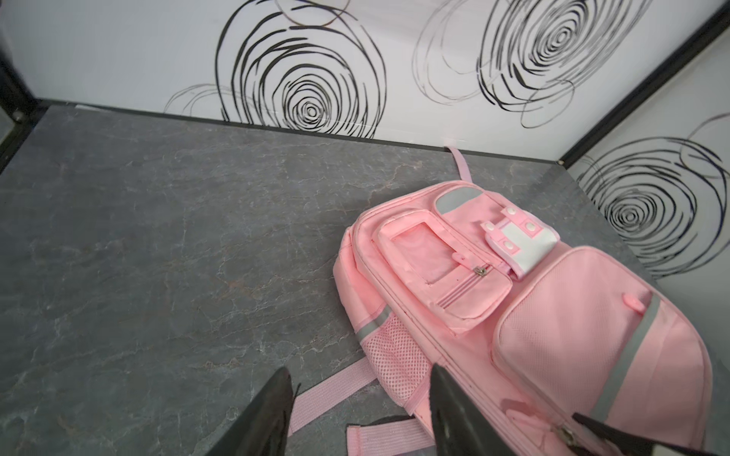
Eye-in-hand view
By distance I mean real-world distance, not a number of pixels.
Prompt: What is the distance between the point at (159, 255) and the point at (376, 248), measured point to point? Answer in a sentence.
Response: The straight-line distance between the point at (159, 255) and the point at (376, 248) is 261 mm.

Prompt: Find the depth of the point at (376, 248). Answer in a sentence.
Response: From the viewpoint of this photo, the point at (376, 248) is 314 mm away.

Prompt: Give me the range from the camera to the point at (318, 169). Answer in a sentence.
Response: The point at (318, 169) lies at roughly 455 mm from the camera.

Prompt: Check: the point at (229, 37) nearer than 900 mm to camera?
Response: Yes

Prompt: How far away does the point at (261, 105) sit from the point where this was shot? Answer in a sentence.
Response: The photo places the point at (261, 105) at a depth of 485 mm.

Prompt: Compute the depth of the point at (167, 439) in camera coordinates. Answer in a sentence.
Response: The range from the camera to the point at (167, 439) is 224 mm.

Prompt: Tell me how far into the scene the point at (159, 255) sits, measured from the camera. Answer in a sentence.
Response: The range from the camera to the point at (159, 255) is 303 mm.

